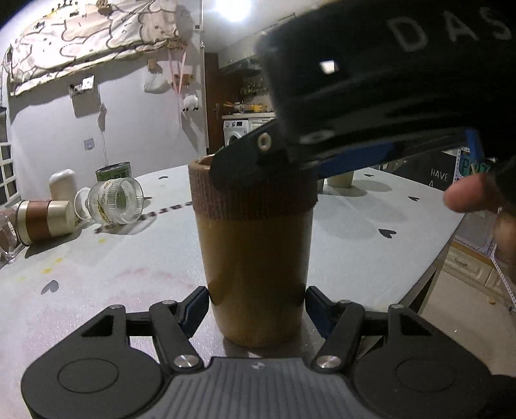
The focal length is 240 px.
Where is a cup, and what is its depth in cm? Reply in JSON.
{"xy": [255, 258], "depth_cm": 11.4}
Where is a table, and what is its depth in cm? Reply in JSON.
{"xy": [371, 232], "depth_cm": 29.7}
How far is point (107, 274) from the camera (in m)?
0.232
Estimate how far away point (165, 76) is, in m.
1.008
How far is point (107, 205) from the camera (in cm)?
30.6
